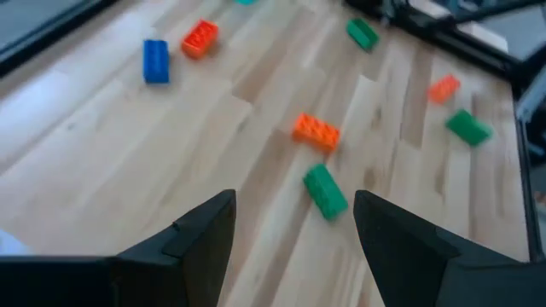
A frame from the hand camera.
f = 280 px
### In a mirror-image copy of this photo, is the green block at pixel (327, 195) to the left or right of the blue block at pixel (156, 51)?
A: left B: right
A

### Reading the image from left to right, which do you come to first, the blue block at pixel (156, 51) or the red-orange block at pixel (313, 131)?
A: the blue block B: the red-orange block
A

### From the camera's view, which way would the green block at pixel (327, 195) have to be slid to move it toward the gripper, left or right?
A: right B: left
B

